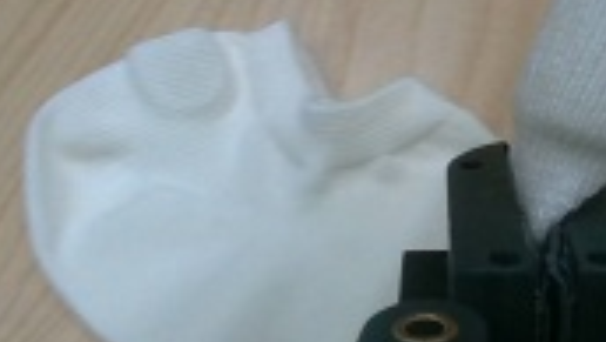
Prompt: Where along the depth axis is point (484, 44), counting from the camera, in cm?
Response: 18cm.

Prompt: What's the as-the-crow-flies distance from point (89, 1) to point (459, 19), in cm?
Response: 10cm.

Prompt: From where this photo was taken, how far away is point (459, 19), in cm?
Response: 19cm.

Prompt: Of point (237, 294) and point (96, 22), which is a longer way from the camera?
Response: Point (96, 22).

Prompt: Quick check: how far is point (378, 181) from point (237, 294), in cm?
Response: 4cm.

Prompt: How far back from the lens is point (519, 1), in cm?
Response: 19cm.

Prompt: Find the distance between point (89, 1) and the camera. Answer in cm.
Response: 22cm.

